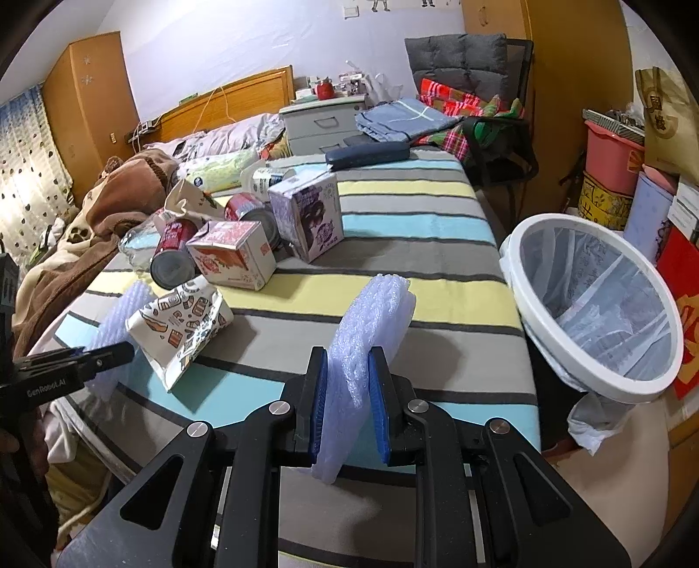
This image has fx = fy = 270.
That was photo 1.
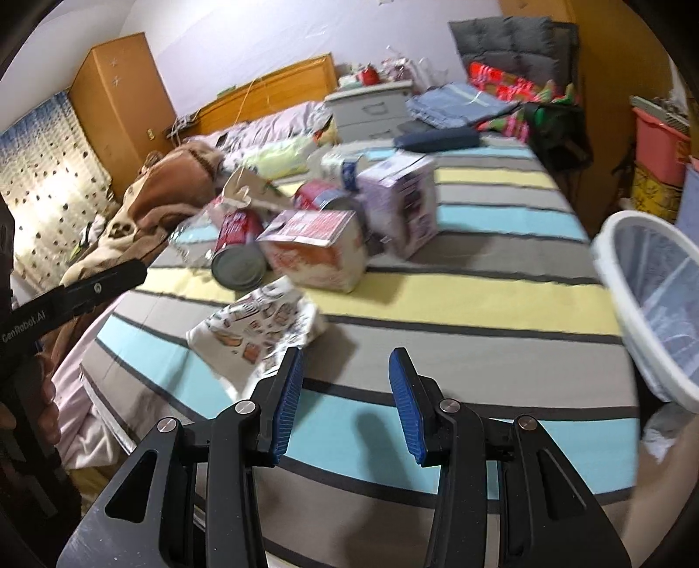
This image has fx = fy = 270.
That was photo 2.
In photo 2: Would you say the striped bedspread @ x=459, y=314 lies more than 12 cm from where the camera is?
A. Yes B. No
A. Yes
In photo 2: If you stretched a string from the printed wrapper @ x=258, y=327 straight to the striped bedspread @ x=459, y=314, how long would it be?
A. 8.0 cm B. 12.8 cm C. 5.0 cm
B. 12.8 cm
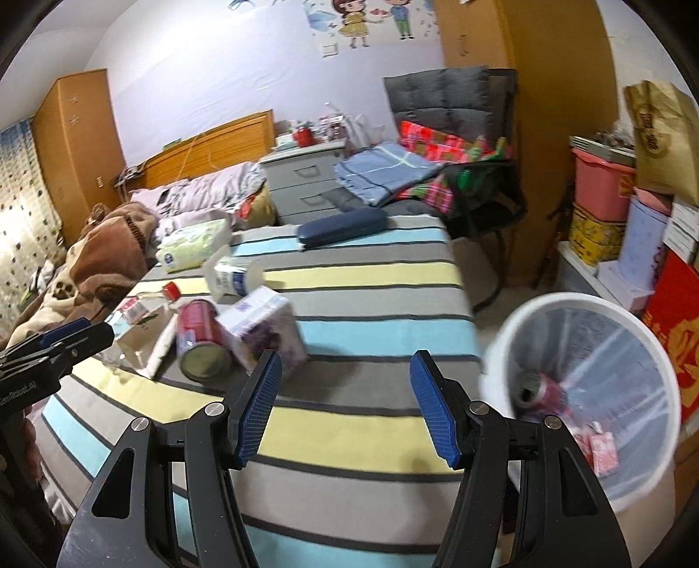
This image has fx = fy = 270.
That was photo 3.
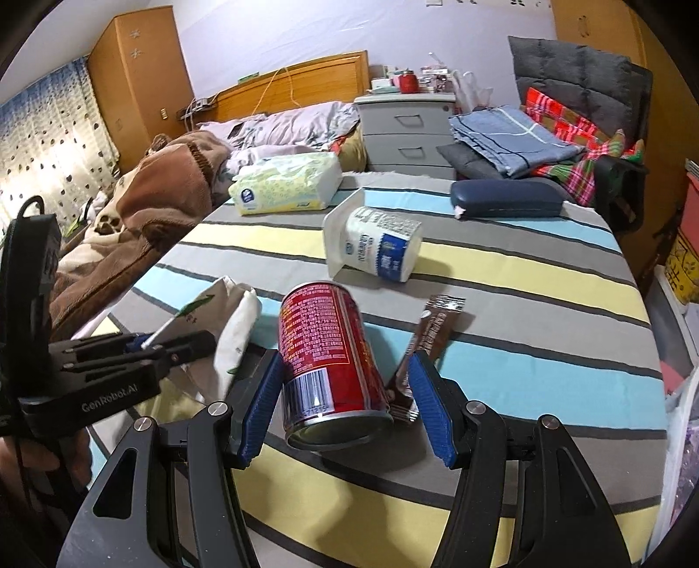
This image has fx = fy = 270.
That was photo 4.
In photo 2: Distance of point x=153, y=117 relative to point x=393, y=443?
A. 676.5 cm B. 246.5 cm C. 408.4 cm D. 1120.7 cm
B. 246.5 cm
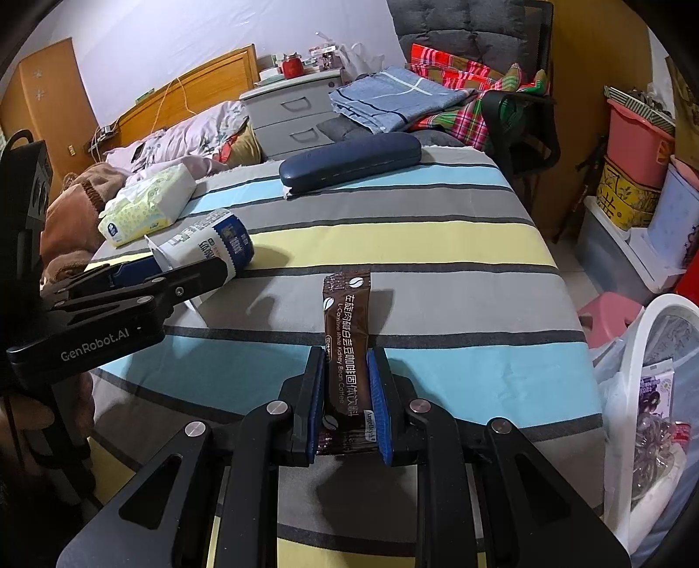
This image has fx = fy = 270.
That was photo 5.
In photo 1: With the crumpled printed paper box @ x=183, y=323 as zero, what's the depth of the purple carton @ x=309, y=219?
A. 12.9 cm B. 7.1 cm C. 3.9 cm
C. 3.9 cm
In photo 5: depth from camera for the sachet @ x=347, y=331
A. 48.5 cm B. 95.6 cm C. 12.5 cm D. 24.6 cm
C. 12.5 cm
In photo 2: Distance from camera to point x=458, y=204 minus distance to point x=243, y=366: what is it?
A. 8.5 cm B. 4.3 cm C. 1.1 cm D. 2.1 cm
A. 8.5 cm
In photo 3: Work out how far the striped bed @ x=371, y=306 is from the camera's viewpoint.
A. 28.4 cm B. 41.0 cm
A. 28.4 cm
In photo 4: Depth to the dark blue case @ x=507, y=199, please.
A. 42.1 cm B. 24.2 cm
B. 24.2 cm
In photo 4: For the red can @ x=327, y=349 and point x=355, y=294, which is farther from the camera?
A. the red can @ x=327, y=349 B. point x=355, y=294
B. point x=355, y=294
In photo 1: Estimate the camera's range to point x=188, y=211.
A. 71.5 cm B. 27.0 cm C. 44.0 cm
B. 27.0 cm
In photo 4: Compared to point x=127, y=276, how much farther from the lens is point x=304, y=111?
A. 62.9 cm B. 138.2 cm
A. 62.9 cm
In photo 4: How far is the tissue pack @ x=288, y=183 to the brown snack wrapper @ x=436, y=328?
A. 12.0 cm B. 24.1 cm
B. 24.1 cm
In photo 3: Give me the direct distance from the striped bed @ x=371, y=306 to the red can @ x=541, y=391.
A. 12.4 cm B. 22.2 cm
B. 22.2 cm
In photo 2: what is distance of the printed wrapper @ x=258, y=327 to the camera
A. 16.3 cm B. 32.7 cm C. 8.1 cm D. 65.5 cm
A. 16.3 cm
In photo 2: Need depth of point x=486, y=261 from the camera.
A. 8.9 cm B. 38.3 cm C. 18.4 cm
C. 18.4 cm
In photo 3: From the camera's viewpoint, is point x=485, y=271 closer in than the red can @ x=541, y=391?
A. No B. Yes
A. No
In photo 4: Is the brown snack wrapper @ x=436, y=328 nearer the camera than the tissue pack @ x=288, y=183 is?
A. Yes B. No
A. Yes
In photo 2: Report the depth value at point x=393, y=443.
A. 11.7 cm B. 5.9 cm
A. 11.7 cm
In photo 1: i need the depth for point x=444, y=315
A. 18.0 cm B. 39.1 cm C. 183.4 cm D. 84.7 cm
A. 18.0 cm
